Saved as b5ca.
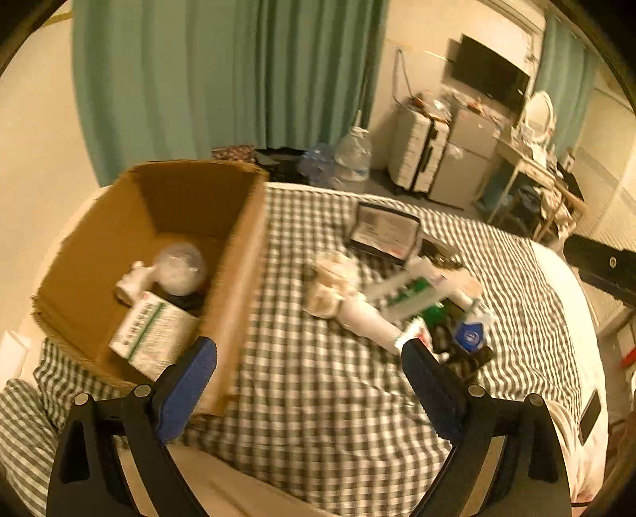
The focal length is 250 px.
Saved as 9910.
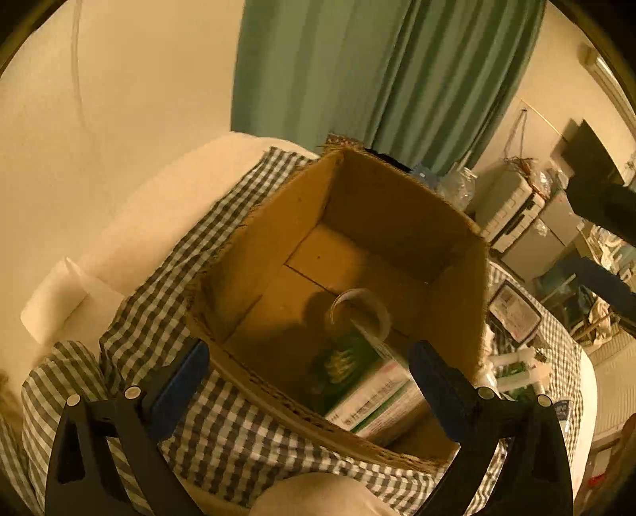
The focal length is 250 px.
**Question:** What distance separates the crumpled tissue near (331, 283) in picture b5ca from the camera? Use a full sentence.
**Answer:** The depth of the crumpled tissue near (331, 283) in picture b5ca is 320 mm.

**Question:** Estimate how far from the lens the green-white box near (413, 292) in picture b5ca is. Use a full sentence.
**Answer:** The distance from the camera to the green-white box near (413, 292) in picture b5ca is 327 mm.

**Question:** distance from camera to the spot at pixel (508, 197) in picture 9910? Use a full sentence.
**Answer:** The spot at pixel (508, 197) in picture 9910 appears at a camera distance of 1147 mm.

